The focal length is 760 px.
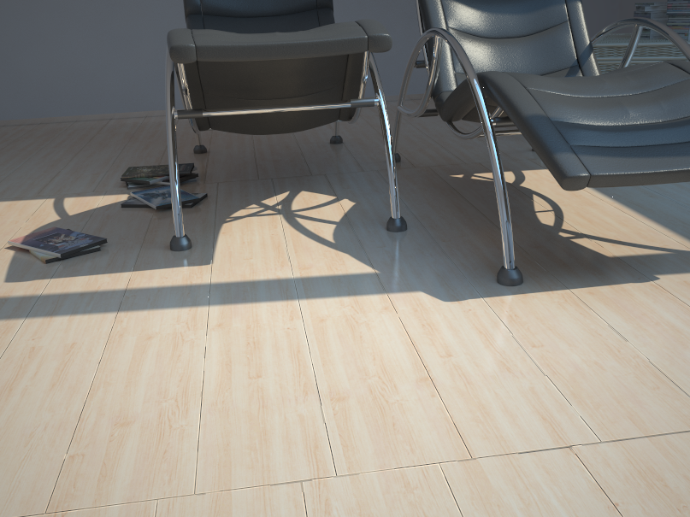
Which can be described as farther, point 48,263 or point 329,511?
point 48,263

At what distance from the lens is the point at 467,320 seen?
1.95 m

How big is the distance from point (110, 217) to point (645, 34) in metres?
2.83

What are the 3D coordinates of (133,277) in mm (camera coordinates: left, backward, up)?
(659, -2379, -59)

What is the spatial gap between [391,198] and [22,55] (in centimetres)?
381

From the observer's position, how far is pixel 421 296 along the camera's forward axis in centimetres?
212

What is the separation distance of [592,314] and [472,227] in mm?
819

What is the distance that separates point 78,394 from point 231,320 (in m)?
0.47

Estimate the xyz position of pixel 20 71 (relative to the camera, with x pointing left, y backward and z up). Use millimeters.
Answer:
(2286, -5428, 1316)

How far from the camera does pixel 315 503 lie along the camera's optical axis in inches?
50.1

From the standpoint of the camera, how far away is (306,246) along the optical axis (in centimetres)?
259

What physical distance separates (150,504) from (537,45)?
2.50 m

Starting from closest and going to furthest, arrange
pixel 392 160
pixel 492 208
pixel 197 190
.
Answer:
pixel 392 160, pixel 492 208, pixel 197 190

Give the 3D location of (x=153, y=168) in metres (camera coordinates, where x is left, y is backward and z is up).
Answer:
(0.90, -3.61, 0.42)

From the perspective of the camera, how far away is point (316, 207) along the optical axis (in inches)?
120

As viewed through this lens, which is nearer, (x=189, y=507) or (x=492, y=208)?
(x=189, y=507)

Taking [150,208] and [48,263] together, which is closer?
[48,263]

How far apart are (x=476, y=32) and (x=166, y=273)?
164 cm

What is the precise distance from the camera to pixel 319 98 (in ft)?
9.97

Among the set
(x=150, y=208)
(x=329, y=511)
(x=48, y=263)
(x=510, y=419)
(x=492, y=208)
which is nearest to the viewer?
(x=329, y=511)

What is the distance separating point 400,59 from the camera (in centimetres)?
576

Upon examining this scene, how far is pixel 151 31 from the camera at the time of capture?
5.46 metres

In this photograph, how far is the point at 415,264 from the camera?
236 cm
